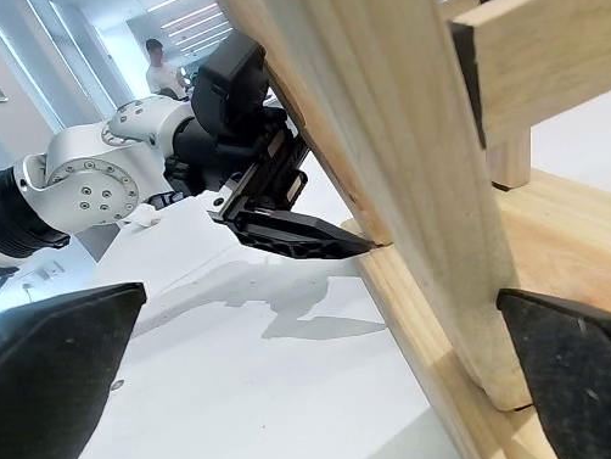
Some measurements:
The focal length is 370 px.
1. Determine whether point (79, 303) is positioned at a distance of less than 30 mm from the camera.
no
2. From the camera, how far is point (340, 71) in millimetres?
around 63 mm
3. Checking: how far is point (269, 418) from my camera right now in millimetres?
around 181 mm
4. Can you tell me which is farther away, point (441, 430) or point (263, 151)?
point (263, 151)
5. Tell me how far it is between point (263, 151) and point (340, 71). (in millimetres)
around 170 mm
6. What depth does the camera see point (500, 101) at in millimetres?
around 88 mm
